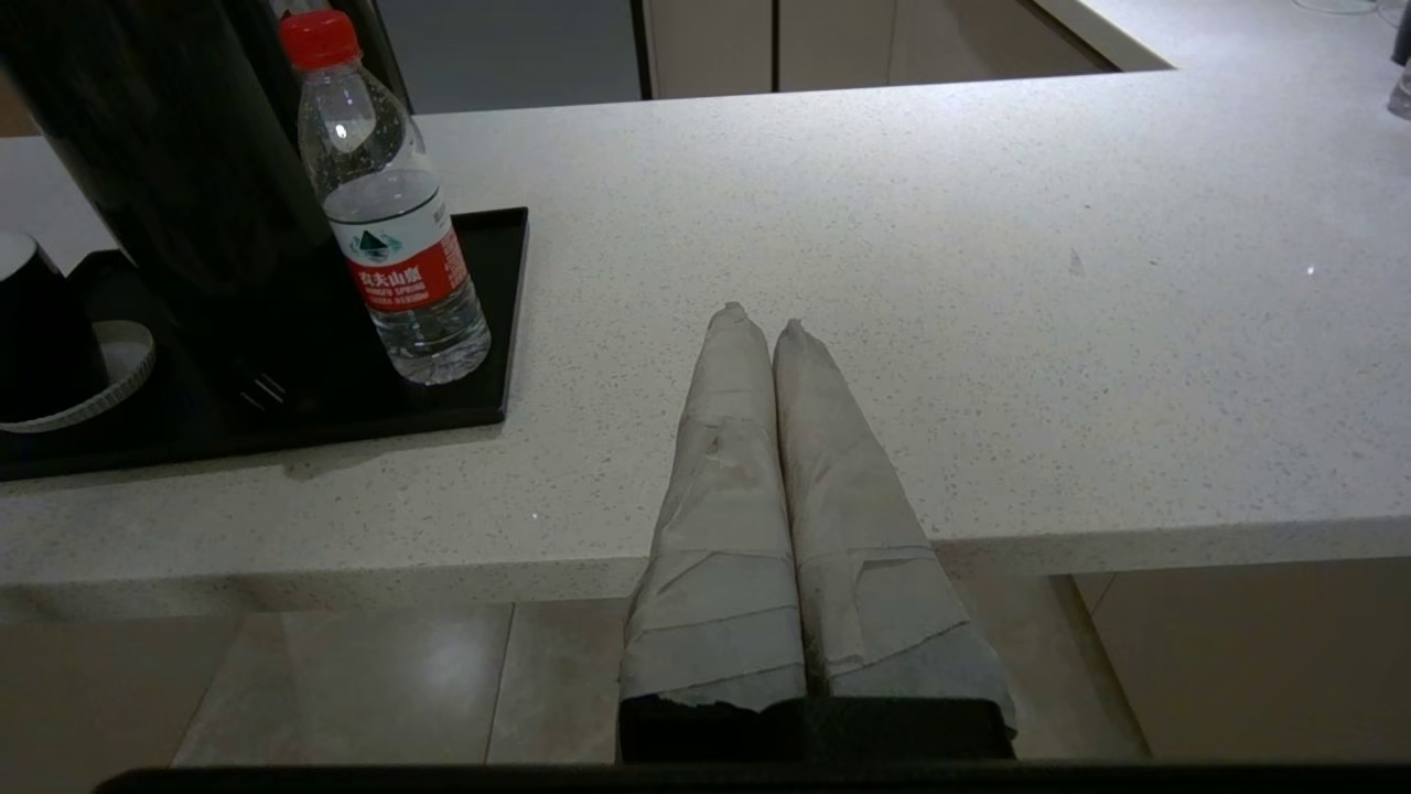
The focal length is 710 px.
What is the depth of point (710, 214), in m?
0.58
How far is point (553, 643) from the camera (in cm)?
113.9
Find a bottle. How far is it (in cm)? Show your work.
Pixel: (375, 180)
Edges: (327, 216), (434, 172)
Size in the image = sqrt((434 - 327)^2 + (216 - 172)^2) = 116 px
Actual size ≈ 5.9 cm
Depth = focal length * actual size / size in the image = 710 * 5.9 / 116 = 36.1 cm
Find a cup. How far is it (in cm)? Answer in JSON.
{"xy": [51, 354], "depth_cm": 41.3}
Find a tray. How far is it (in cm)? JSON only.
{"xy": [179, 422], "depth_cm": 43.2}
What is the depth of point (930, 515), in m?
0.36
